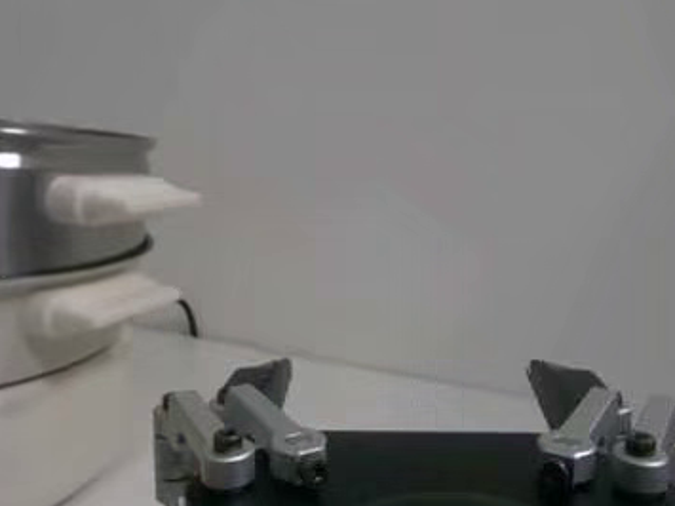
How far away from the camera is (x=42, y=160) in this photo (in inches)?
12.64

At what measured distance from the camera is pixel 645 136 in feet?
1.84

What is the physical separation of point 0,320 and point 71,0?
20.48 inches

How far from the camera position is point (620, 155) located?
56.9 centimetres

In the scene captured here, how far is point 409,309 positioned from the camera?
0.65m

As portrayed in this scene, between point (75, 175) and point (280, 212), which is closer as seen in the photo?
point (75, 175)

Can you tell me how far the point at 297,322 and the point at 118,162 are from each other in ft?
1.17

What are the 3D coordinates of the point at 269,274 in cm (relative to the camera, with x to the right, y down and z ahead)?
(-7.3, 2.3, 69.1)

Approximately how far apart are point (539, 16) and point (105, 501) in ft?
1.72

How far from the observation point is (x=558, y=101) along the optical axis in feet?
1.89

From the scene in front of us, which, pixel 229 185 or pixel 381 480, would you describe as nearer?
pixel 381 480

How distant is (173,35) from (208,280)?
0.27 meters

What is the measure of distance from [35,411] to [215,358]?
0.31 m

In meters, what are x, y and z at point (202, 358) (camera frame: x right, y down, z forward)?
(-0.135, 0.106, 0.652)

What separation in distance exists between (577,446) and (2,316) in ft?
0.93

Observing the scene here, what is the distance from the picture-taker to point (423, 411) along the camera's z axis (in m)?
0.56

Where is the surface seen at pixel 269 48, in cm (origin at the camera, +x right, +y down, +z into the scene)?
(-7.0, -21.2, 65.2)

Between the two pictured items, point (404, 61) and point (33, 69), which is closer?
point (404, 61)

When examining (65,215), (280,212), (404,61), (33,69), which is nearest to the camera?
(65,215)

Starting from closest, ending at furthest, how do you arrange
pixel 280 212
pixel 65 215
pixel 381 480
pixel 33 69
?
pixel 381 480 → pixel 65 215 → pixel 280 212 → pixel 33 69

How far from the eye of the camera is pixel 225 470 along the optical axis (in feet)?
0.47

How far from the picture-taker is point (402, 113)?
0.62m

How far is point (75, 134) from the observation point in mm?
334
